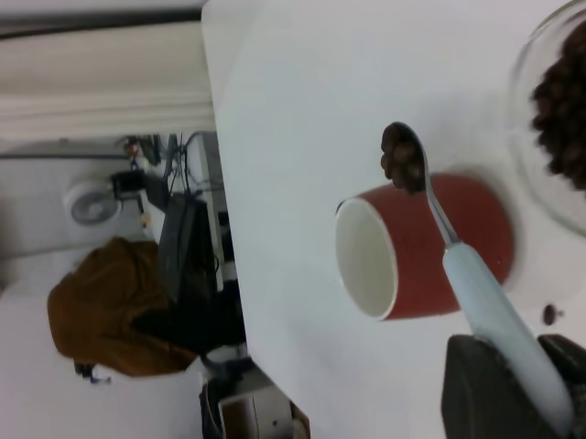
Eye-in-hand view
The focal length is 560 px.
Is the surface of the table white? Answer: Yes, the surface of the table is white.
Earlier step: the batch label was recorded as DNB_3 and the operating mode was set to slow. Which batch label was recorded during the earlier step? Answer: The recorded batch label was DNB_3.
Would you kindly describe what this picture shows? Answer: The picture shows a gripper holding a spoon with dark brown beans above a white table, on which there are a red cup on its side and a clear container of similar beans, with a cluttered room in the background.
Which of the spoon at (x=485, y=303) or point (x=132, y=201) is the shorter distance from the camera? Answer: The spoon at (x=485, y=303).
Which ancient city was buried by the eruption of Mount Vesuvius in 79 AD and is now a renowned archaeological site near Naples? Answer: The city was Pompeii.
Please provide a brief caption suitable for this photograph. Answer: A gripper holds a spoon of dark beans near a red cup lying on its side.
